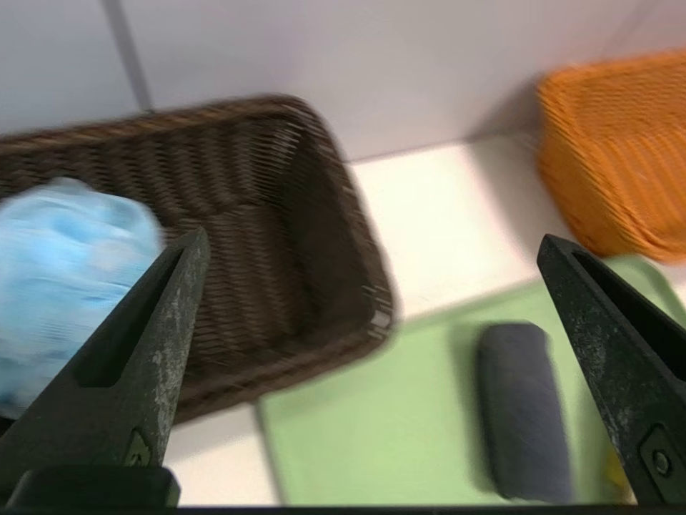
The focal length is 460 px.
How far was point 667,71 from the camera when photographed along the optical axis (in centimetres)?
46.0

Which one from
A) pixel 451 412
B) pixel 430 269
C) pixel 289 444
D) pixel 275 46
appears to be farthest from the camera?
pixel 430 269

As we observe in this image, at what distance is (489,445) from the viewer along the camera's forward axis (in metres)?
0.35

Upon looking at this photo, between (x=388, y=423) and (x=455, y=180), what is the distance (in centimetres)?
24.7

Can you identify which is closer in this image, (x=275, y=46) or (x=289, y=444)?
(x=275, y=46)

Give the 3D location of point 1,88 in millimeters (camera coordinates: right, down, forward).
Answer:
(-192, -95, 255)

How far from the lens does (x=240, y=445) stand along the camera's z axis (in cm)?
32.7

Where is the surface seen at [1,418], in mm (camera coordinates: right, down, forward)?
(-221, 104, 291)

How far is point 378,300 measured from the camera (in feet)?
0.93

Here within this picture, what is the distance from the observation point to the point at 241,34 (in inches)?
10.88

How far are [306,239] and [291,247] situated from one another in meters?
0.03

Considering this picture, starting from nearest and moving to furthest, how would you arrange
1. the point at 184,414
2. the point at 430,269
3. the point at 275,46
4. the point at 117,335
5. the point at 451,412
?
1. the point at 117,335
2. the point at 184,414
3. the point at 275,46
4. the point at 451,412
5. the point at 430,269

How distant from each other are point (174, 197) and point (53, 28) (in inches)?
5.75

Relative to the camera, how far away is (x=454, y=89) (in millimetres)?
398

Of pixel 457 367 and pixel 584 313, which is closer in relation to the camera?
pixel 584 313

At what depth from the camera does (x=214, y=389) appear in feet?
0.80

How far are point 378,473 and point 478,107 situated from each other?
33.3cm

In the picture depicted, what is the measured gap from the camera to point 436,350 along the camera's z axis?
0.38 m

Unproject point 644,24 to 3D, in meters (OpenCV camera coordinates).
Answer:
(0.265, -0.204, 0.406)

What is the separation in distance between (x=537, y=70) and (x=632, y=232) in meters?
0.17

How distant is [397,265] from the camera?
0.41 m

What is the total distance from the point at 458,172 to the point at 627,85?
0.18m

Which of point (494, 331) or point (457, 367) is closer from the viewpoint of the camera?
point (494, 331)
